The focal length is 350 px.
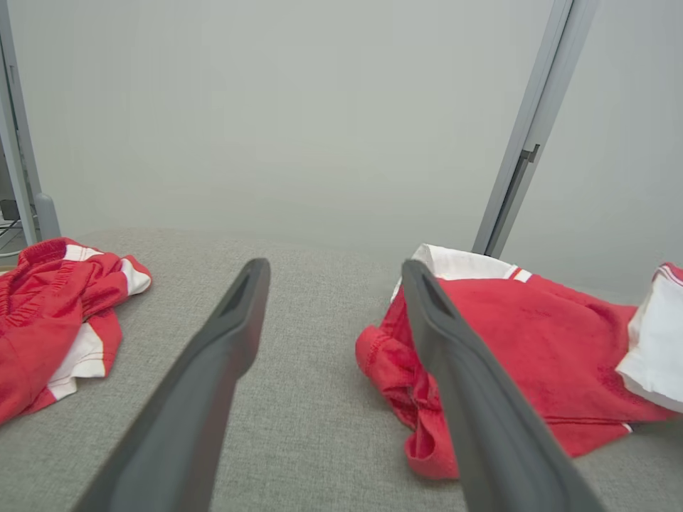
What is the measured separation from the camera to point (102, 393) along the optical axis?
0.742ft

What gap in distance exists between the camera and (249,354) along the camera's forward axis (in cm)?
8.3

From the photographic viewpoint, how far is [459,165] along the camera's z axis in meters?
0.676

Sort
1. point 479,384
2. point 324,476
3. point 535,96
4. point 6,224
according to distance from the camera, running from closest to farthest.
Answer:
point 479,384
point 324,476
point 535,96
point 6,224

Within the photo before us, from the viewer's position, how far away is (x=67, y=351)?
23.4 centimetres

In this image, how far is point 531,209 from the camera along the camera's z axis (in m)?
0.702

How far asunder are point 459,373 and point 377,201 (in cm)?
67.1

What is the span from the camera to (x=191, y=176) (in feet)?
2.436

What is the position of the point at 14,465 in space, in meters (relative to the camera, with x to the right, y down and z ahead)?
(-0.175, 0.112, 0.182)

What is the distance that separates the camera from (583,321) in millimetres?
262

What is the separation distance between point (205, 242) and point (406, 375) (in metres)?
0.311

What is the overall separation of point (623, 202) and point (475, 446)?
2.712 feet

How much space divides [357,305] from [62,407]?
23.2 cm

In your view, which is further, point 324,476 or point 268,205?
point 268,205

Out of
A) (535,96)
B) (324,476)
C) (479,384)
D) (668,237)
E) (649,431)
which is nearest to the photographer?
(479,384)

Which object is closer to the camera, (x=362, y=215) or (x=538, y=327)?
(x=538, y=327)

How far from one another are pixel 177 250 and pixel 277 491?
0.302 m

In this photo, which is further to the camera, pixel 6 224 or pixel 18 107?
pixel 6 224

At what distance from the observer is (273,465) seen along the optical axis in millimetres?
201

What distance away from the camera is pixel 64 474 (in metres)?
0.182

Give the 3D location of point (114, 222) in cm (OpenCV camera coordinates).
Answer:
(-53.1, -7.8, 81.6)

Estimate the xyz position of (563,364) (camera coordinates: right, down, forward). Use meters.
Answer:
(0.154, 0.076, 0.240)

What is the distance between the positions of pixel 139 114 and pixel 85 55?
0.139 metres
